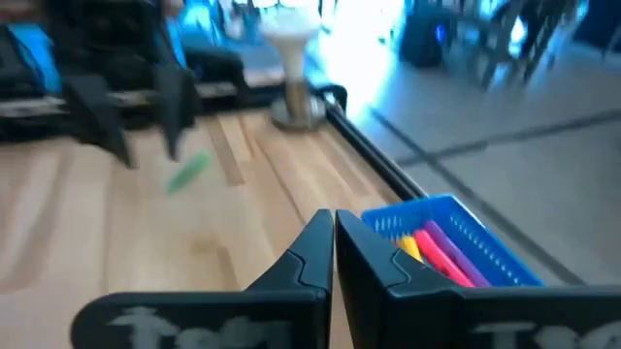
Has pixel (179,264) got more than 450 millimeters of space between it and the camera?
no
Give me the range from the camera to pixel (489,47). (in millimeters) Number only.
2949
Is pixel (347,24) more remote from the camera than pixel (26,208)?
yes
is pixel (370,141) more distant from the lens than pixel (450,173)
no
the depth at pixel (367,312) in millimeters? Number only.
72
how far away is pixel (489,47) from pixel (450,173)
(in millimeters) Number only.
1846
